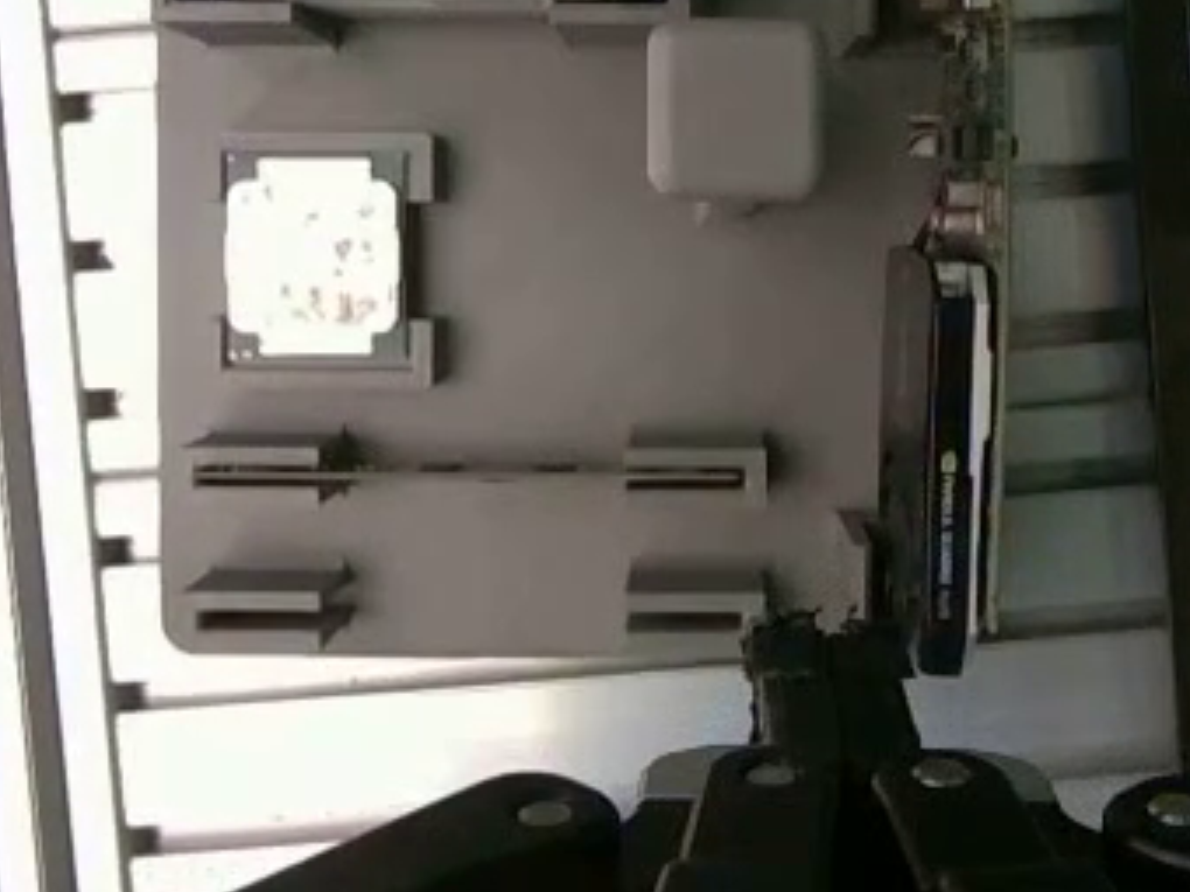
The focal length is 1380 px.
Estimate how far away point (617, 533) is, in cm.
36.4
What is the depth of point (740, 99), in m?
0.22
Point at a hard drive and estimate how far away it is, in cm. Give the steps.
Location: (936, 442)
Edge pixels: (929, 673), (942, 260)
Size in pixels = sqrt((942 - 929)^2 + (673 - 260)^2) = 413 px
Physical size: about 8.9 cm
Distance from the camera = focal length * physical size / size in pixels = 1380 * 8.9 / 413 = 29.7 cm
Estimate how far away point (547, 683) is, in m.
0.37
